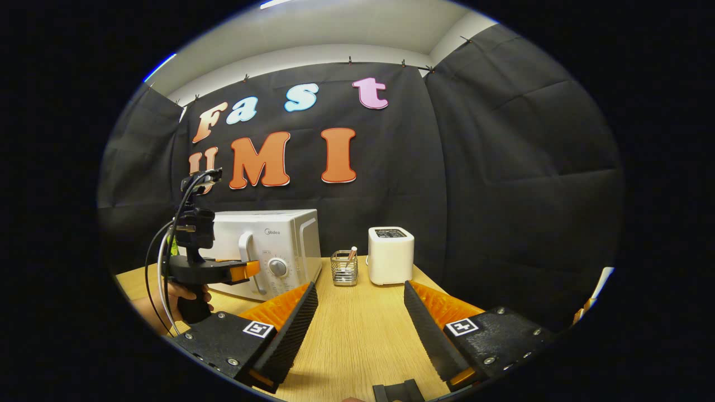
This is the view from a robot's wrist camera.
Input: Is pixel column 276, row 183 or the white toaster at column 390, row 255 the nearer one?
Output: the white toaster at column 390, row 255
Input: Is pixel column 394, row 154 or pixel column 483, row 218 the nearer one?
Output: pixel column 483, row 218
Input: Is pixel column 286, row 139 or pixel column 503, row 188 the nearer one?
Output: pixel column 503, row 188
